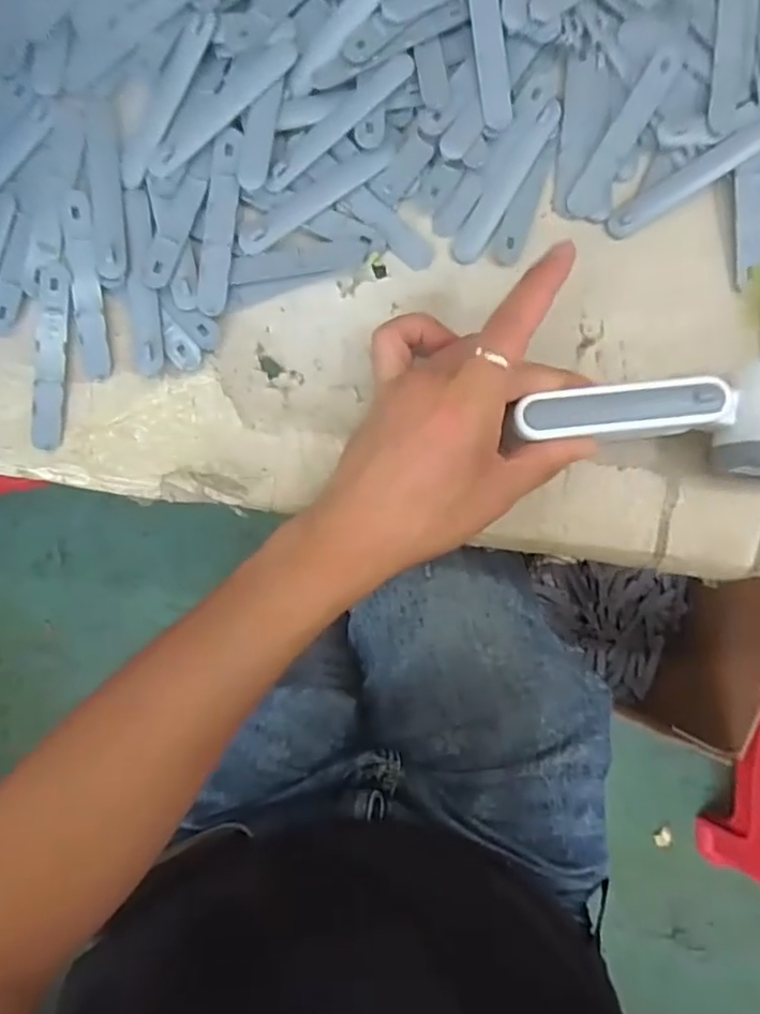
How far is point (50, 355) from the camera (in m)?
0.33
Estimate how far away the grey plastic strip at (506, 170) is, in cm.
34.7
